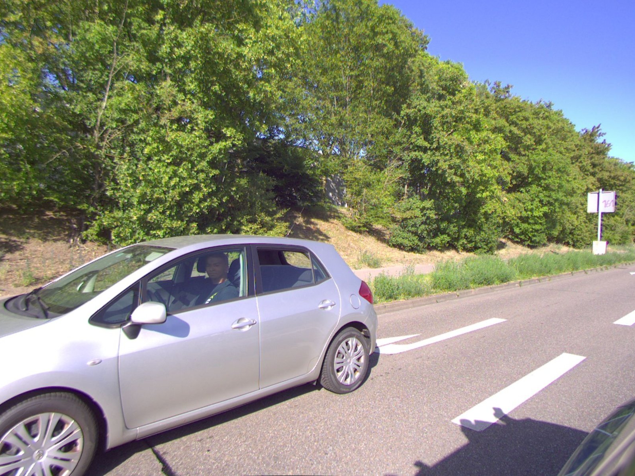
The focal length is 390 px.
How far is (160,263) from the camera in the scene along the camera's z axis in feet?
9.08

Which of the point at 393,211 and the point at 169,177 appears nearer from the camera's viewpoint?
the point at 169,177

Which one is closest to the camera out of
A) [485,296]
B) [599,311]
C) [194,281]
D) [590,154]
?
[194,281]

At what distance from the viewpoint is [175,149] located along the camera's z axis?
31.1 feet

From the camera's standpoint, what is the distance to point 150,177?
9418mm

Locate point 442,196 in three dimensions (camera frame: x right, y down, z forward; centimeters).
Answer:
(629, -206, 2042)

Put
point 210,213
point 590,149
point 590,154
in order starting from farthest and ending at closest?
point 590,149 → point 590,154 → point 210,213

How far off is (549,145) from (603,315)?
2472cm

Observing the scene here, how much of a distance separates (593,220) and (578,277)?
24.9m

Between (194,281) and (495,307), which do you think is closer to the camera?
(194,281)

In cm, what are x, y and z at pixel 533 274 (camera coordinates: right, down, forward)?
(743, 122, 1419)

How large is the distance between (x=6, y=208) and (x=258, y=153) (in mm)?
9031

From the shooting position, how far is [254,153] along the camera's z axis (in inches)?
629

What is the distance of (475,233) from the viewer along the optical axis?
21.2m

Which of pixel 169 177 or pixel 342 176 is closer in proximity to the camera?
pixel 169 177

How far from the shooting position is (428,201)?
17.7 m

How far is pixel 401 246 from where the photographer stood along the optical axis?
1860cm

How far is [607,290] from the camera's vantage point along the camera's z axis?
12125 millimetres

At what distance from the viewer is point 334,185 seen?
49.6 m

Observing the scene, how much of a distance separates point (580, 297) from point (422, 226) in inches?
314

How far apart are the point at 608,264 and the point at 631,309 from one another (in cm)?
1499

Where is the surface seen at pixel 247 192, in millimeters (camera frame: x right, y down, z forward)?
(-2230, -1372, 12352)

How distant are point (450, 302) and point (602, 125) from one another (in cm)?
3986
